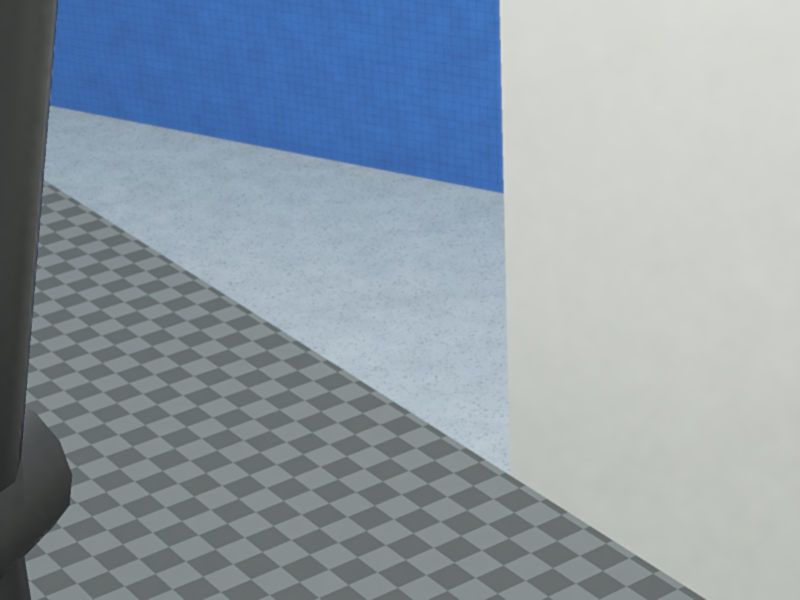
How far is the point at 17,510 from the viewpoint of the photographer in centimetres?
84.1

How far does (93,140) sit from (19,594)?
137.73 inches

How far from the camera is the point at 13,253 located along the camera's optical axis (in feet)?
2.519

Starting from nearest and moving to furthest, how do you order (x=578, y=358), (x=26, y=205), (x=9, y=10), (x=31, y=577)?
1. (x=9, y=10)
2. (x=26, y=205)
3. (x=31, y=577)
4. (x=578, y=358)

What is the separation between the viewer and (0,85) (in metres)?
0.723

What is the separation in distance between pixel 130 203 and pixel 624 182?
2.551 metres

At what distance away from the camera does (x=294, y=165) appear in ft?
13.403

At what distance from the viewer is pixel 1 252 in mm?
764

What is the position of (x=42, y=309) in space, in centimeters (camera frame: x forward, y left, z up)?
(149.1, 28.8, -0.8)

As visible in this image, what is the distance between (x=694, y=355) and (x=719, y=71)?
249mm

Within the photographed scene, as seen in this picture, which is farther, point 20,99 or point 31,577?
point 31,577

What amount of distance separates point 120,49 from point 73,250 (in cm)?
280.4

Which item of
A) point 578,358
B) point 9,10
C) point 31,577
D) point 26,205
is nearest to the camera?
point 9,10

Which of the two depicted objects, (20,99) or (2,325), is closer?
(20,99)

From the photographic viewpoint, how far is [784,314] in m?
1.501

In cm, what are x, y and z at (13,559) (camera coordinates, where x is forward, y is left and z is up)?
(84.6, 17.7, -11.9)

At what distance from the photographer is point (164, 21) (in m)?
4.213

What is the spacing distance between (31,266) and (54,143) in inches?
140.58

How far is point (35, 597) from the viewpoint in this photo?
1.121 metres

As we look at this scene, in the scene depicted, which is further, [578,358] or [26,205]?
[578,358]

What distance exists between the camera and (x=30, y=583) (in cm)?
113.5

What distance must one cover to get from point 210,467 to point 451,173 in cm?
272.3

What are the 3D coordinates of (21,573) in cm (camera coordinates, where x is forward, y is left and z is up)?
(86.9, 17.8, -12.8)
